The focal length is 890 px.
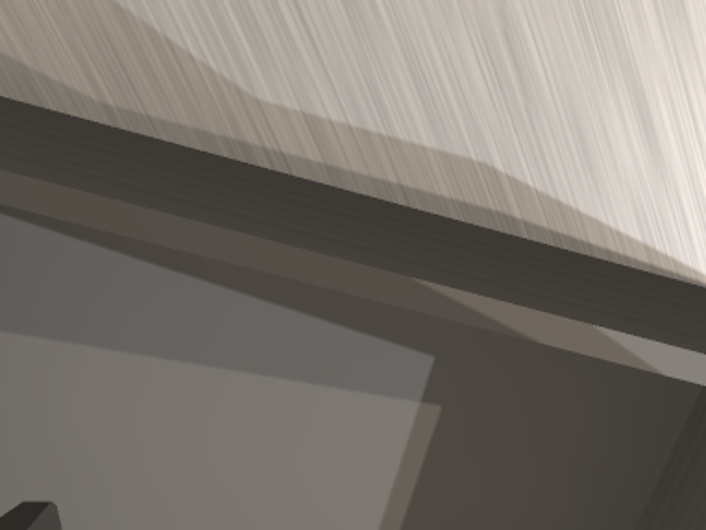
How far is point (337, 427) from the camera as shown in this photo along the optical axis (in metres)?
0.14

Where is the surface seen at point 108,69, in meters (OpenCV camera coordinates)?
(-0.032, -0.026, 0.123)

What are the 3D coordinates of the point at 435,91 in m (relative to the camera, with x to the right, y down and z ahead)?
(0.011, -0.023, 0.120)

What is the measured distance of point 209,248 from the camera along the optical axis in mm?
104

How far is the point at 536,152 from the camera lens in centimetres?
12.2

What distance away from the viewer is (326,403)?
13.6cm

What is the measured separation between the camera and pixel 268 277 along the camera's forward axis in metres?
0.13

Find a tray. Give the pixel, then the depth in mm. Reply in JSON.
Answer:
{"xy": [292, 440], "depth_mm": 139}

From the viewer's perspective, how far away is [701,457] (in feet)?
0.41

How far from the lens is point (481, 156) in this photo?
123 mm

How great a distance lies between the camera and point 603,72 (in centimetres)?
11.8

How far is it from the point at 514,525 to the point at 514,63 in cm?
7.4

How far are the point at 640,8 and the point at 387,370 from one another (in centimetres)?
6.2
